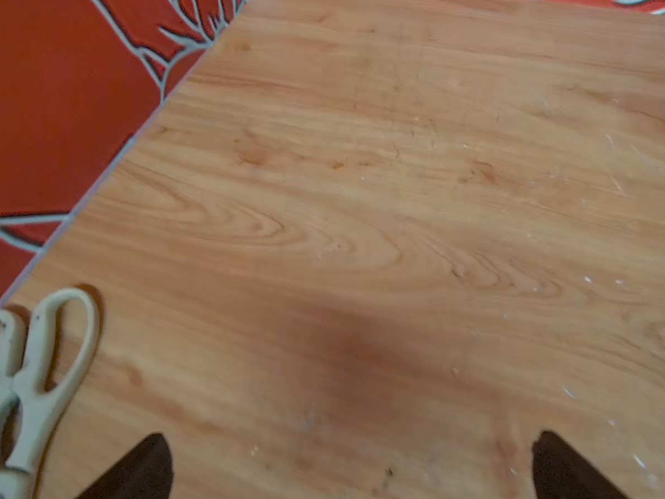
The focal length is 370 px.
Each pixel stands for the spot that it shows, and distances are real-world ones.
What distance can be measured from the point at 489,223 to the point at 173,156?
255 millimetres

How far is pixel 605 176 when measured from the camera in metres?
0.265

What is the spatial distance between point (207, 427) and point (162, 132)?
235 millimetres

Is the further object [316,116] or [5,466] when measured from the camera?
[316,116]

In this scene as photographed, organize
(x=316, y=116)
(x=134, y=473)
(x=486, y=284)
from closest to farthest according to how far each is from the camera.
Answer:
(x=134, y=473) → (x=486, y=284) → (x=316, y=116)

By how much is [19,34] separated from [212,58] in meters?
0.150

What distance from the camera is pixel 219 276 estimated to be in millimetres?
255

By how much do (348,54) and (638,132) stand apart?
0.259 meters

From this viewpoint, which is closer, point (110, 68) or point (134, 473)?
point (134, 473)

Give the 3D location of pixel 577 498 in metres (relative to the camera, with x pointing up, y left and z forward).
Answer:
(-0.047, -0.050, 0.075)

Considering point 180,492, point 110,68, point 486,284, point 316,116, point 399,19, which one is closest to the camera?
point 180,492

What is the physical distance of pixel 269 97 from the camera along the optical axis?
0.342 meters

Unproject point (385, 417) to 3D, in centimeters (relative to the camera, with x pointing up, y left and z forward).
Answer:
(-8.5, -2.9, 20.4)

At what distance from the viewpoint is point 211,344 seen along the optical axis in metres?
0.233

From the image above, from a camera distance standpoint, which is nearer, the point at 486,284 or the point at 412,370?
the point at 412,370

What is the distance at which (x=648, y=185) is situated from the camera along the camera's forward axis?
25.9 cm

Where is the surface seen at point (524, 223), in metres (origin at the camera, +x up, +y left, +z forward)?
(0.017, -0.134, 0.253)

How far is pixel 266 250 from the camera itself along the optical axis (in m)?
0.263

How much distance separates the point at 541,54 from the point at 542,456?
36.4cm

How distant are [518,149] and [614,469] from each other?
0.671 feet

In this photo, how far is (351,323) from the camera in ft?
0.758

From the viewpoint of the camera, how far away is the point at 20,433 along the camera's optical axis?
0.209 meters

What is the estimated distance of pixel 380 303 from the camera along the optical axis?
235 mm
